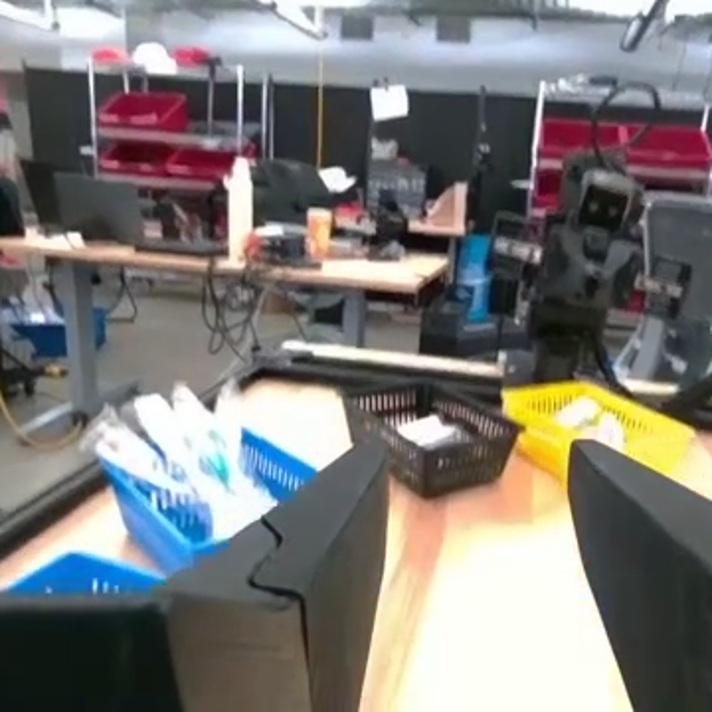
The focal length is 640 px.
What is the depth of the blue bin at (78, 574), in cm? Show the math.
Real size ≈ 6.1 cm
Edges: (30, 574), (153, 574)
Apparent size = 153 - 30 = 123 px
Depth = focal length * real size / apparent size = 640 * 6.1 / 123 = 31.7 cm
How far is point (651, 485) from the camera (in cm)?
8.4
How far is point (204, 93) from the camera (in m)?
4.835
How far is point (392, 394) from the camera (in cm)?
66.3
